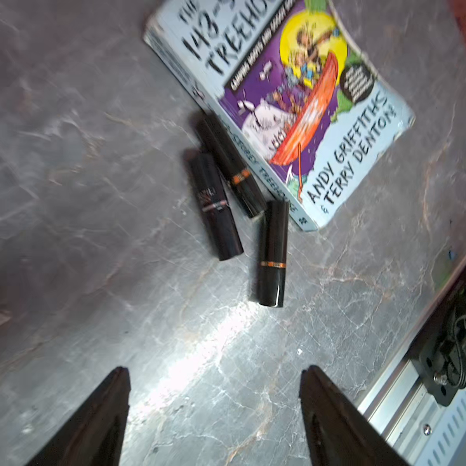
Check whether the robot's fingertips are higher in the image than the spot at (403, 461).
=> Yes.
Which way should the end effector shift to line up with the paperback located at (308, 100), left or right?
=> Right.
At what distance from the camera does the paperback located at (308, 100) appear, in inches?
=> 8 inches.
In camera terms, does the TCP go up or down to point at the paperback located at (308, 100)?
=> Up.
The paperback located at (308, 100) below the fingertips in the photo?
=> No.
